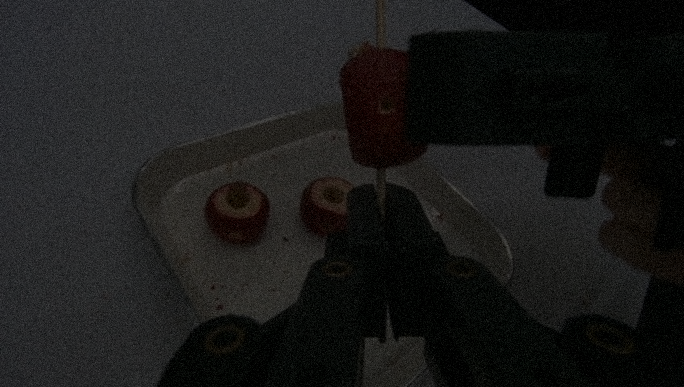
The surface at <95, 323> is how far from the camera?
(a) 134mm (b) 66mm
a

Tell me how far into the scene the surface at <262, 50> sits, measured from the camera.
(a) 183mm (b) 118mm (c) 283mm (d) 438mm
c

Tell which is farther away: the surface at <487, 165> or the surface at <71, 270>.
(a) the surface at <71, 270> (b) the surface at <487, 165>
b

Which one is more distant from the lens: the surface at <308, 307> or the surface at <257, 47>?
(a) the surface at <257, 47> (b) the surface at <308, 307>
a

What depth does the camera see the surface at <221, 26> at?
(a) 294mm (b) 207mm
a

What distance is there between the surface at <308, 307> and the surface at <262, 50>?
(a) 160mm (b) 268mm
b

